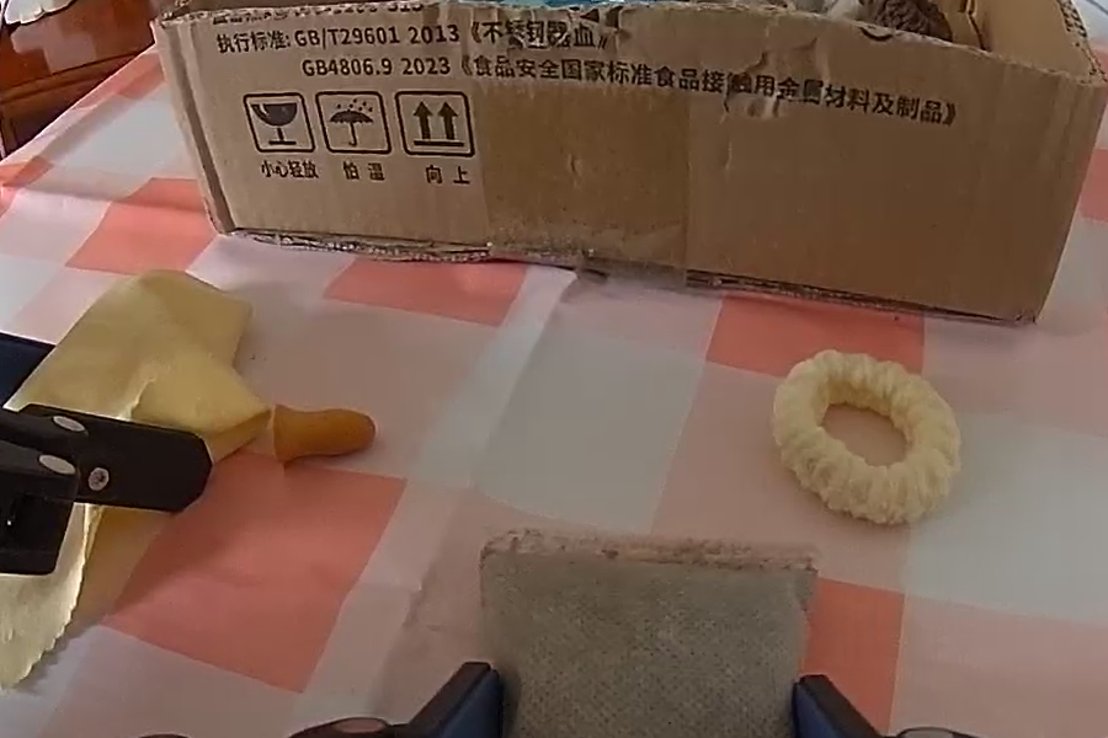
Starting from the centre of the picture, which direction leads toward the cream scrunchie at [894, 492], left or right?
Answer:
right
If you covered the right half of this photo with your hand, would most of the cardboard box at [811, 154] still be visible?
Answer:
no
